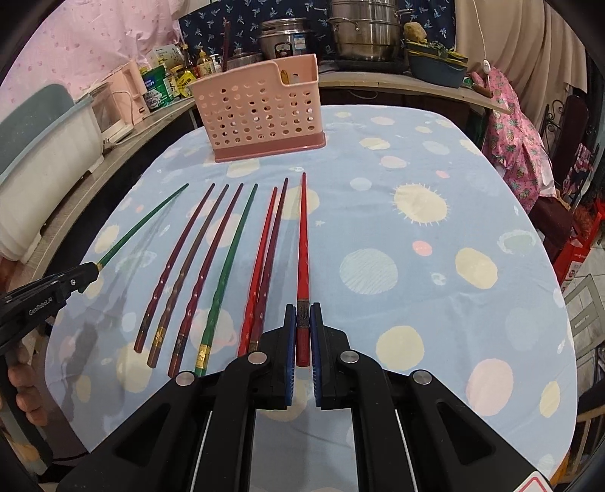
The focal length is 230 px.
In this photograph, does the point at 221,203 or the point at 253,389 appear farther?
the point at 221,203

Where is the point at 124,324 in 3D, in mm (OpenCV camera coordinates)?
(-191, 74, 188)

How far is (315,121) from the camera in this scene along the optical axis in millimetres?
304

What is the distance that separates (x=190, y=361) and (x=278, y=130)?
1.028ft

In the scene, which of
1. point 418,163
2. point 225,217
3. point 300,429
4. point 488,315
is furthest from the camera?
point 418,163

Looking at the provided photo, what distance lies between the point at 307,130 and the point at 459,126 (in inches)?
29.75

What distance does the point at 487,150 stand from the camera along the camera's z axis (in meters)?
0.634

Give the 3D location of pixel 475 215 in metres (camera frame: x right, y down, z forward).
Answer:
(0.193, -0.044, 0.210)

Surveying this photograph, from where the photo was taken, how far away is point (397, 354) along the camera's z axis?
0.145 meters

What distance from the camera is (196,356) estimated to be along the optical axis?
0.536ft

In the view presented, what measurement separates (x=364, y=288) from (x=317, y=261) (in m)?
0.048

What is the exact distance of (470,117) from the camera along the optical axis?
620 millimetres

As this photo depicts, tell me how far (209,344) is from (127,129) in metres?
0.704

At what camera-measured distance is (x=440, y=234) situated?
0.663ft

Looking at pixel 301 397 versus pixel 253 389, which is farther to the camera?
pixel 301 397

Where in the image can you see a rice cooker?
[282, 39]

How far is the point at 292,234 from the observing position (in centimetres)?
22.8

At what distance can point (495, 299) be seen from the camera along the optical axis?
0.151 metres
